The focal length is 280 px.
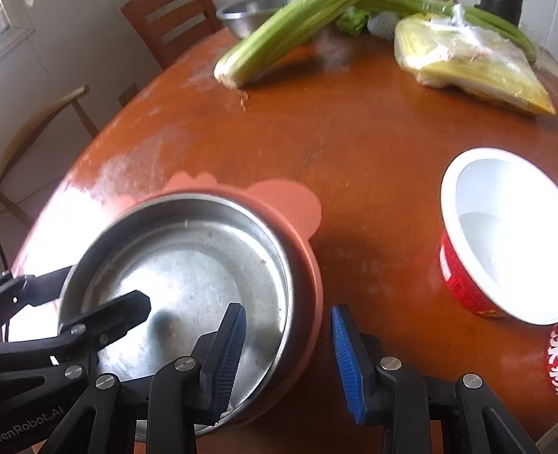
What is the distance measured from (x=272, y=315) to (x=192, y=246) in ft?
0.209

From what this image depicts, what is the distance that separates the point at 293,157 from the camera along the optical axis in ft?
0.715

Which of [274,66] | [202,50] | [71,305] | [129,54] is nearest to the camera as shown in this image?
[71,305]

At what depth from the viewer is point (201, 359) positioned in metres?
0.082

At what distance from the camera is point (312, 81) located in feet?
0.922

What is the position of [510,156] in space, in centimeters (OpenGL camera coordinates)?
(14.6, 4.7, -12.5)

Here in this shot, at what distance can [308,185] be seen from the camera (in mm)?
200

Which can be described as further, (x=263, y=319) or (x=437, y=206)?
(x=437, y=206)

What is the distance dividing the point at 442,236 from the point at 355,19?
1.288ft

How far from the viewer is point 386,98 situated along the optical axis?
0.820 ft

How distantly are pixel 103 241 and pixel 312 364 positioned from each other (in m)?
0.147

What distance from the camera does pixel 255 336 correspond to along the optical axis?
128 mm

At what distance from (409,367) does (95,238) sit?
0.180 m

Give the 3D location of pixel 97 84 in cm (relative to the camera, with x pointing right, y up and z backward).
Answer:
(-71.3, 56.2, -80.0)

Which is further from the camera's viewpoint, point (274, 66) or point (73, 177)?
point (274, 66)

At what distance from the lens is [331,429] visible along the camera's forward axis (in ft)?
0.374

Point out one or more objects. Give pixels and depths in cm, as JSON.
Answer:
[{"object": "red paper bowl", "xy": [515, 237], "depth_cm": 14.0}]

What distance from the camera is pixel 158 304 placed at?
144 millimetres
